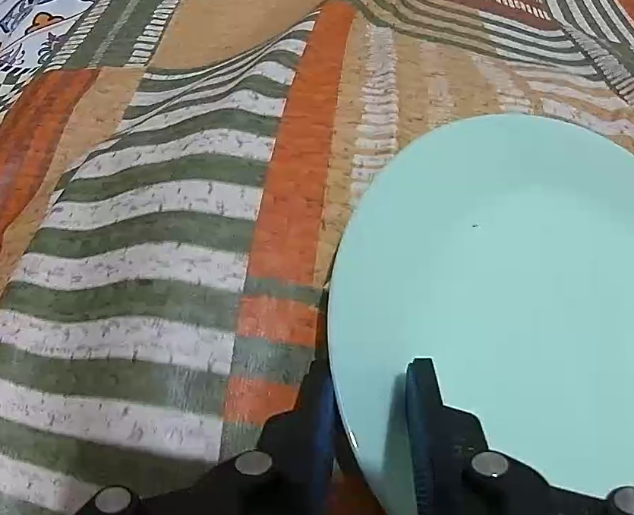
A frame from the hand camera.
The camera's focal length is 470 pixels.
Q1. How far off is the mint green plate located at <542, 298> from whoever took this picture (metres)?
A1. 0.143 metres

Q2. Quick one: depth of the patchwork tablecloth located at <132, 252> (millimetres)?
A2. 141 millimetres

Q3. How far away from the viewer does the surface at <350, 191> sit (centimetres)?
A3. 15.4 centimetres

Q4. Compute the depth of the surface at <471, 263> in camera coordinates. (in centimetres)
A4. 14.3 centimetres

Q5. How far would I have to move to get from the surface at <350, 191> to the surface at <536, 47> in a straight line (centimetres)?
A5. 24.1 centimetres

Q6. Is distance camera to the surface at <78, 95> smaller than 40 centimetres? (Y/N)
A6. Y

